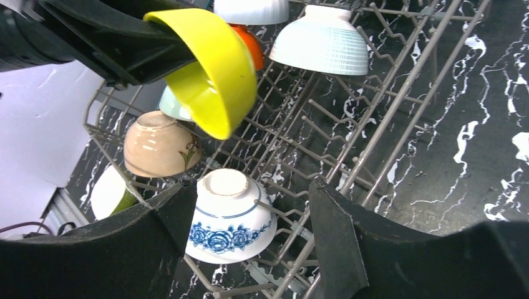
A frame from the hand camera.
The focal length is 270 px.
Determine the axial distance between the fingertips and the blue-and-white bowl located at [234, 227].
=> 3.0 cm
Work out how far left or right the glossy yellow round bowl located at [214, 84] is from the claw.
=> 2.5 cm left
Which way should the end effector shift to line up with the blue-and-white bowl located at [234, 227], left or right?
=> left
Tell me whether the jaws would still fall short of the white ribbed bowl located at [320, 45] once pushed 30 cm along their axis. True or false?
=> false
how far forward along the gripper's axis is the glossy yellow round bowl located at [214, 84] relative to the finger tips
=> 6.8 cm
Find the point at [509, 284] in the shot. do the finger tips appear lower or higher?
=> higher
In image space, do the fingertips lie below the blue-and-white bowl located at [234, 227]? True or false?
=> false
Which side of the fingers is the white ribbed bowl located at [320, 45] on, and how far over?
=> 6.3 cm right
